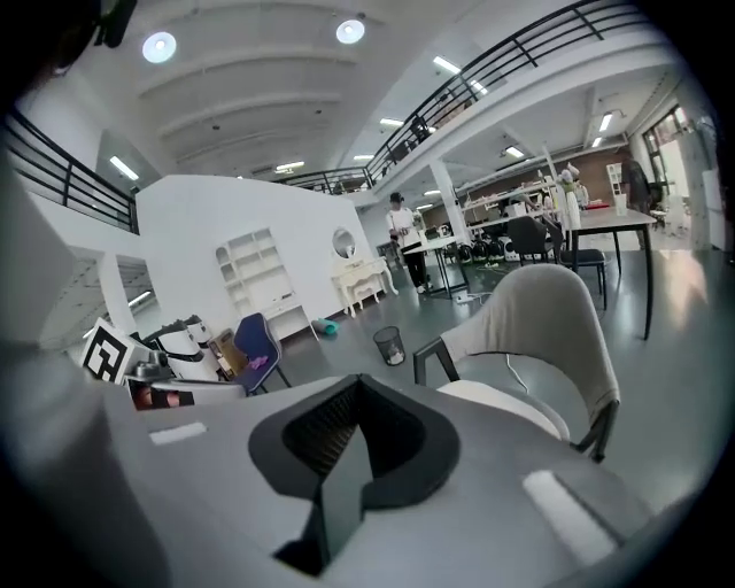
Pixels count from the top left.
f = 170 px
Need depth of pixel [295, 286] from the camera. ~2745 millimetres.
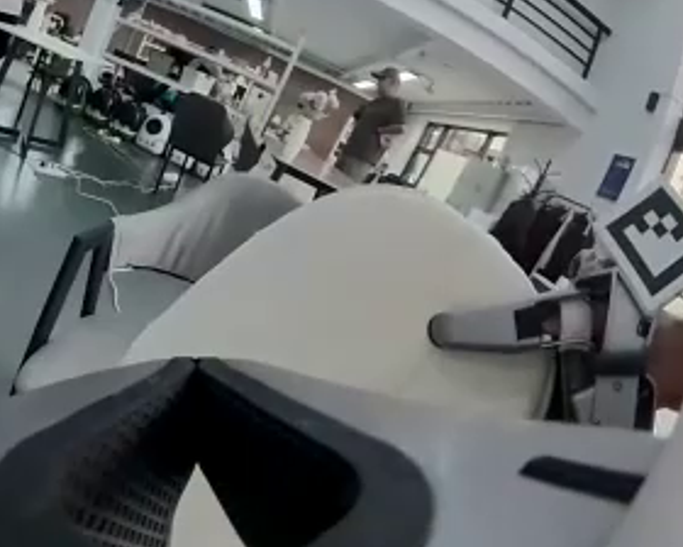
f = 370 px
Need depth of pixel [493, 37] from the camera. ~3353 millimetres.
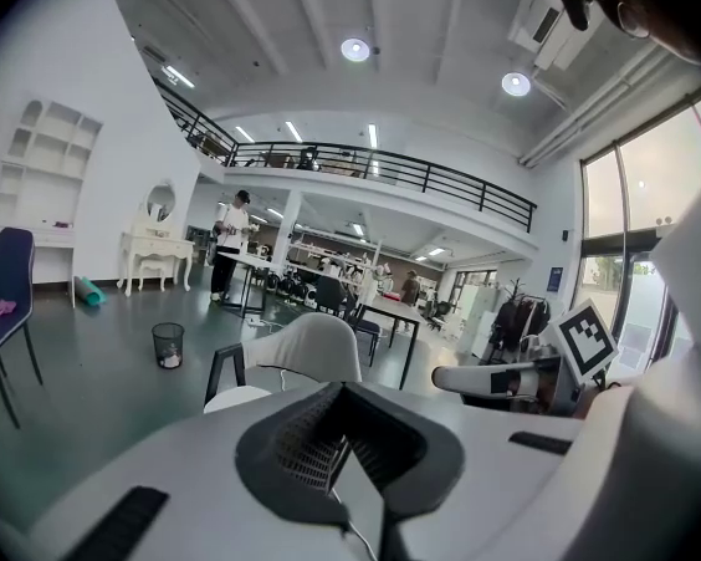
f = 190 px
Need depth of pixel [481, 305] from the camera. ~3962 millimetres.
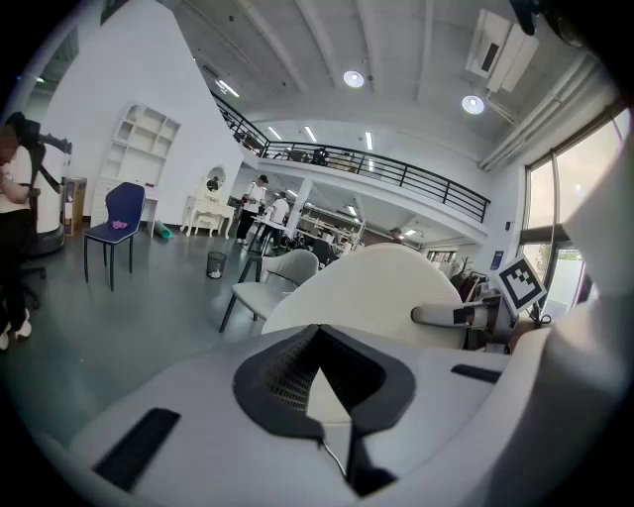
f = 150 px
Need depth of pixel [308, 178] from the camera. ~4389 millimetres.
